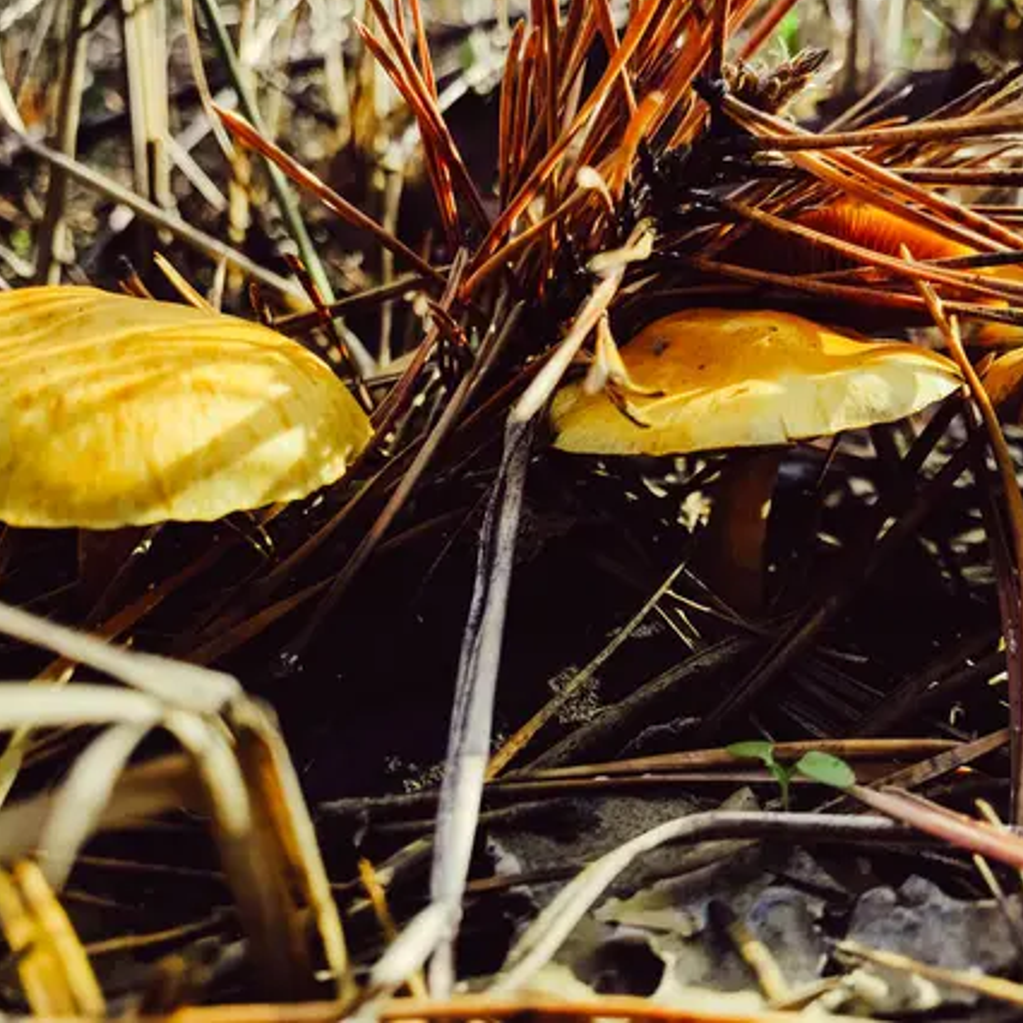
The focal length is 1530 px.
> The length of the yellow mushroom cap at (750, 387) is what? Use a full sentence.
The longest measurement of the yellow mushroom cap at (750, 387) is around 2.2 inches.
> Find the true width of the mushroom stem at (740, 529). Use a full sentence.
A grasp on the mushroom stem at (740, 529) requires a jaw opening of about 0.4 inches.
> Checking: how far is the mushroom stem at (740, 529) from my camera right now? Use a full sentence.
The camera is separated from the mushroom stem at (740, 529) by 9.4 inches.
